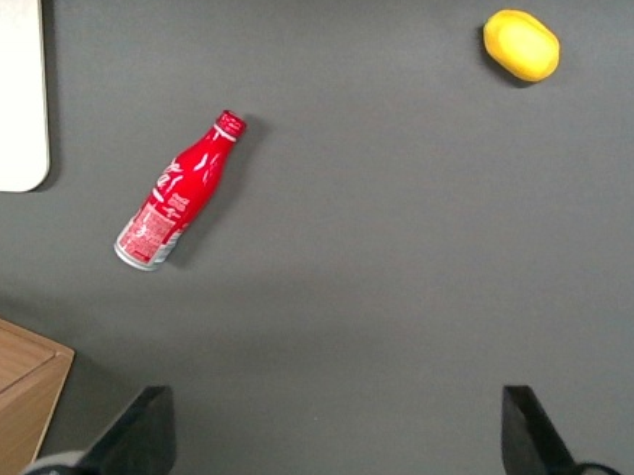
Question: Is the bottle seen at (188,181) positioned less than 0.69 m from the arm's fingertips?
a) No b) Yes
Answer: b)

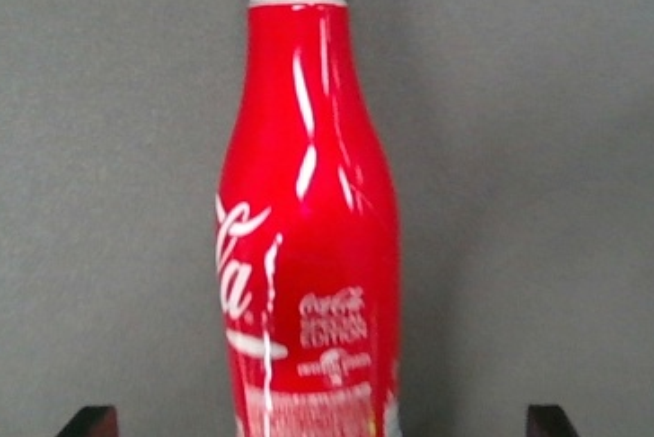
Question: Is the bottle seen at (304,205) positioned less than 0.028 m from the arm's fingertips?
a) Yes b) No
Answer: b)

